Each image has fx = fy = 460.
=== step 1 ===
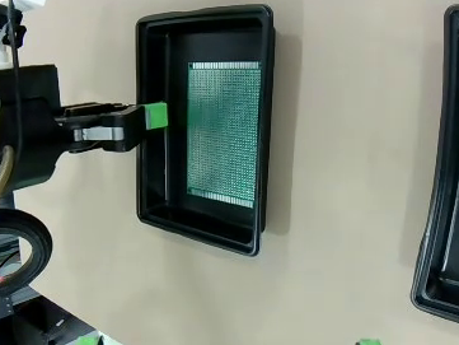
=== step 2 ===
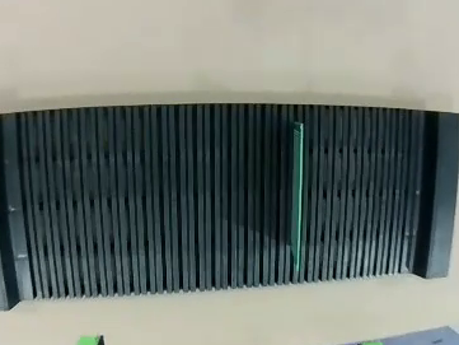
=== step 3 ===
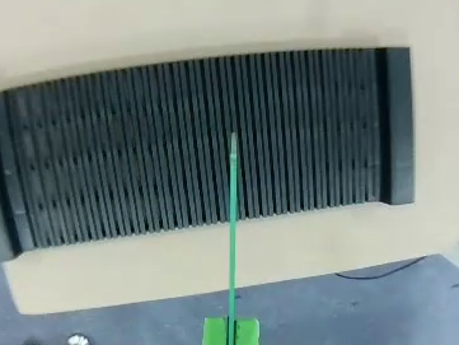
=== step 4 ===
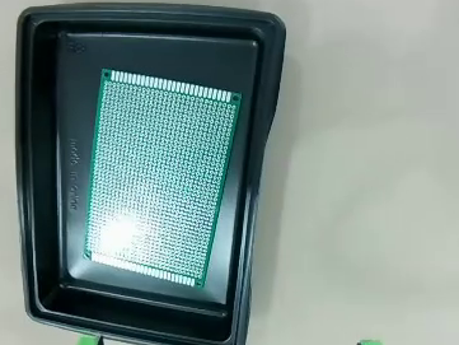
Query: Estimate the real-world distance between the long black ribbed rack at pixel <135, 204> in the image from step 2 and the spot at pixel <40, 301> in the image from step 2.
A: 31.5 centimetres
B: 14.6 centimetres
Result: B
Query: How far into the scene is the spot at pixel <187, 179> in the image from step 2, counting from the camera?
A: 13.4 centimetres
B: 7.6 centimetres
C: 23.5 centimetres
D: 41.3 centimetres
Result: D
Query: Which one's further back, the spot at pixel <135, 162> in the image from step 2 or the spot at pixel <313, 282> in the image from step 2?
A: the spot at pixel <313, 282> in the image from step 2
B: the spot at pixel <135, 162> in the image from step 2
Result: A
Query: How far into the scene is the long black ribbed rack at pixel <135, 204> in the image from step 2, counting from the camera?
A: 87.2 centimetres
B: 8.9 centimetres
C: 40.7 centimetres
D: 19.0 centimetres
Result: C
